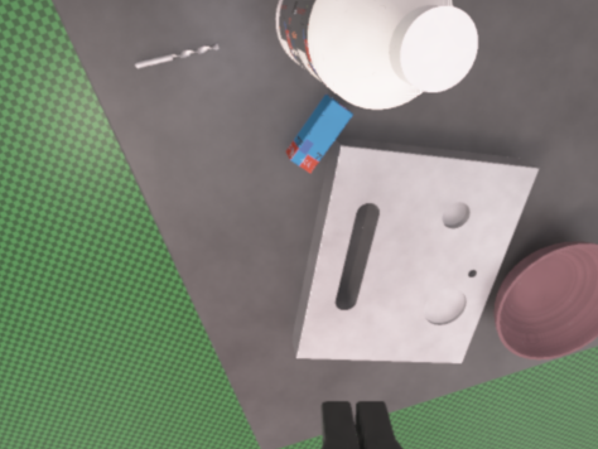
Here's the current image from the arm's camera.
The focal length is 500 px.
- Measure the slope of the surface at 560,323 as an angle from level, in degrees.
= 45
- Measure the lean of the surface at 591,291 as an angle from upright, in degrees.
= 45
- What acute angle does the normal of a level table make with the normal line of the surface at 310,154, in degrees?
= 0
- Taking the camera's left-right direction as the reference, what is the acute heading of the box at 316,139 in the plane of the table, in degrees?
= 54
